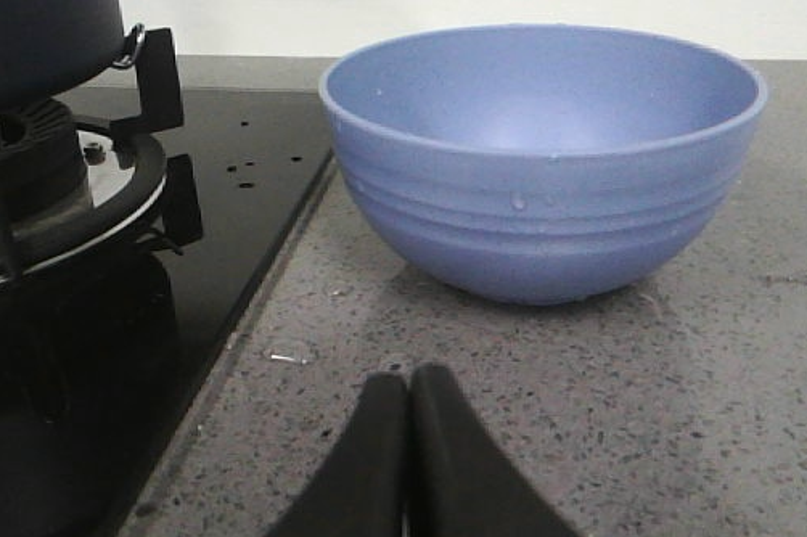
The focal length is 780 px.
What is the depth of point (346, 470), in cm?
8.4
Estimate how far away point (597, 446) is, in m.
0.215
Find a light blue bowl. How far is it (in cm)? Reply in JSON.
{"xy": [537, 164], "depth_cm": 20.9}
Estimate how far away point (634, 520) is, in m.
0.192
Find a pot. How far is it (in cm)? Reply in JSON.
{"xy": [5, 12], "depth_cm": 26.4}
